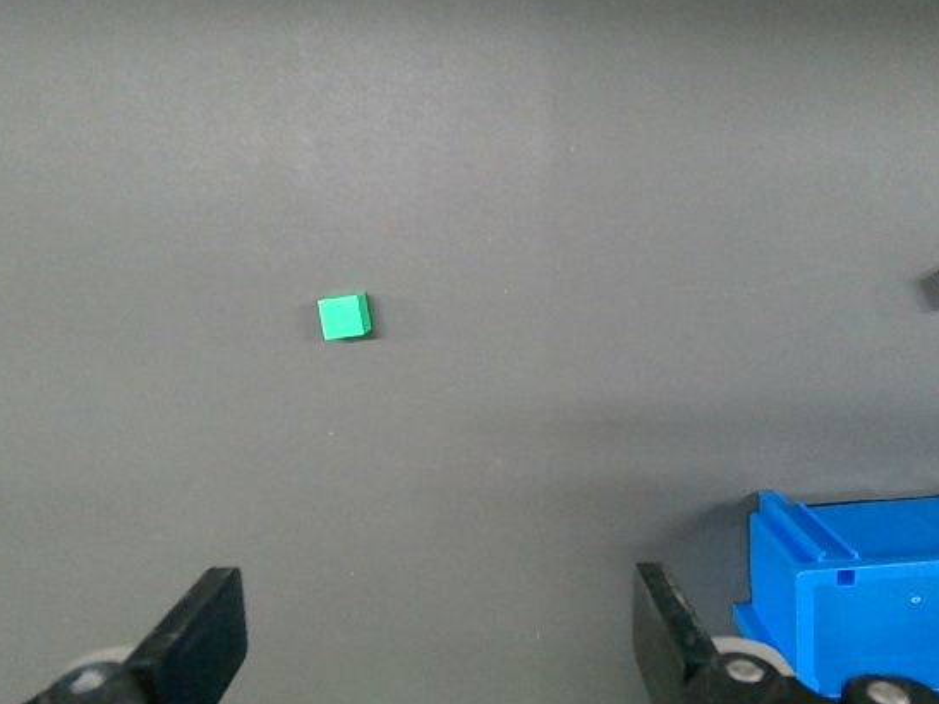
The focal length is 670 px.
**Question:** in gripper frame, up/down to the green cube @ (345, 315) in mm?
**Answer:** 63 up

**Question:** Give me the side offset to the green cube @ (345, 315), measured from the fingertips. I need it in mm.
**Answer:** 109 left

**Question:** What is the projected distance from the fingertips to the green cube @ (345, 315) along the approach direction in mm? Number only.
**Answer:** 419

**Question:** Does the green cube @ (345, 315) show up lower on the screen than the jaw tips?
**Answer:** no

